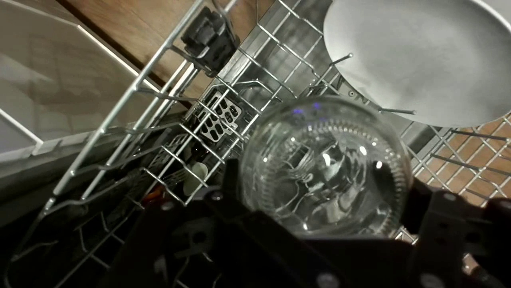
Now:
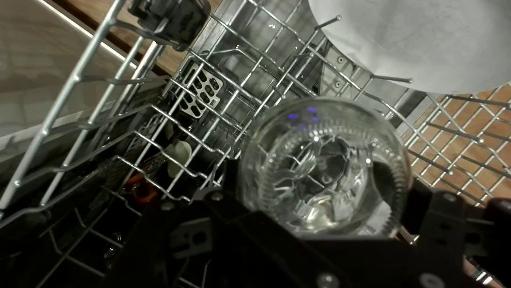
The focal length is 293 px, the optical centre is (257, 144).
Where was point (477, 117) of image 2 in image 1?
[480, 153]
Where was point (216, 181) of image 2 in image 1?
hidden
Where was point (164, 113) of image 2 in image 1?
[189, 132]
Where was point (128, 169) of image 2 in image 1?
[148, 183]
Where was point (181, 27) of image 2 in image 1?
[214, 57]
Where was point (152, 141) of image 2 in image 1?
[176, 156]
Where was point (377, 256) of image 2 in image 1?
on the gripper
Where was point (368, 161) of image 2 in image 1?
moved
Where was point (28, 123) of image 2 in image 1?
[74, 130]
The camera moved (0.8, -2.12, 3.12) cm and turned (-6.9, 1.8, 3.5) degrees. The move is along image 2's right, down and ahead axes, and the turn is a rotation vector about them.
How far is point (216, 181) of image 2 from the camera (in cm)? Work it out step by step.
In image 1: hidden, so can't triangulate
Depth by eye ~ 39.2 cm
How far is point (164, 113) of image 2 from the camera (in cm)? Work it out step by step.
In image 1: (189, 132)
Lens distortion: small
Corrected for the turn = (189, 132) rotated by (6.9, -1.8, -3.5) degrees = (177, 101)
Disparity in x = 177 - 164 = 13 px
Pixels from centre = 177 - 257 = -80 px
Depth = (focal length * move right - pixels from centre * move ahead) / disparity = (293 * 0.8 - (-80) * 3.12) / 13 = (234.4 - (-249.6)) / 13 = 484 / 13 = 37.2 cm
